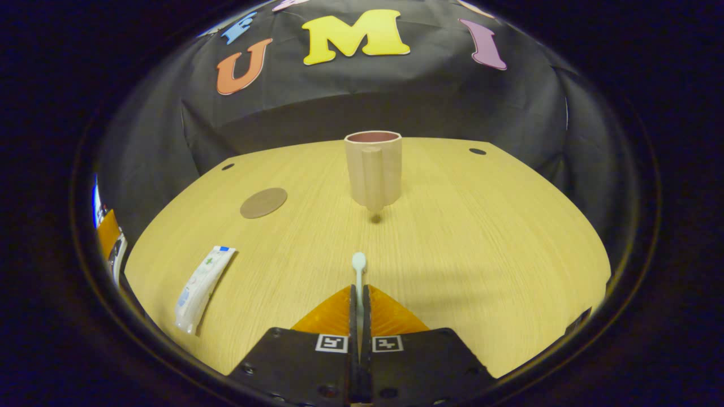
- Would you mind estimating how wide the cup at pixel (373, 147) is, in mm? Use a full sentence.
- The true width of the cup at pixel (373, 147) is 70 millimetres.
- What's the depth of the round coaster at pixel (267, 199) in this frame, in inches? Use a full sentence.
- The round coaster at pixel (267, 199) has a depth from the camera of 11.8 inches.
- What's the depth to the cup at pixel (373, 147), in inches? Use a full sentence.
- Seen from the camera, the cup at pixel (373, 147) lies at a depth of 7.7 inches.
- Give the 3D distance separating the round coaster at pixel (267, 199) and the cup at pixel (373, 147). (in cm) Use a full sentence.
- The 3D distance between the round coaster at pixel (267, 199) and the cup at pixel (373, 147) comes to 22.3 centimetres.
